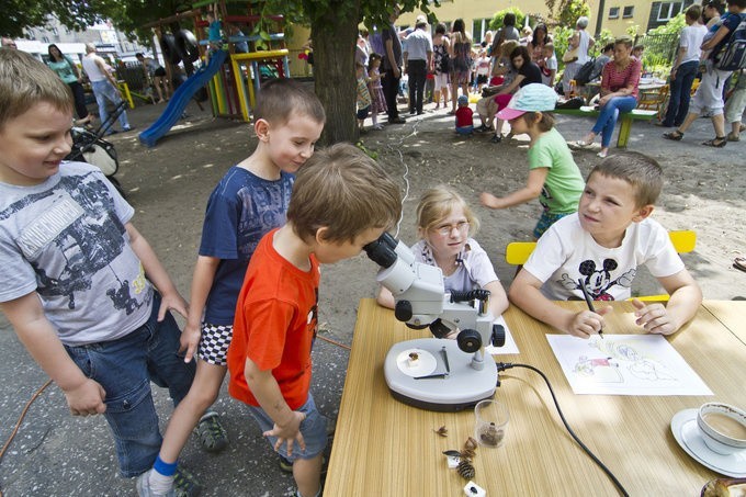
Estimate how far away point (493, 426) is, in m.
1.127
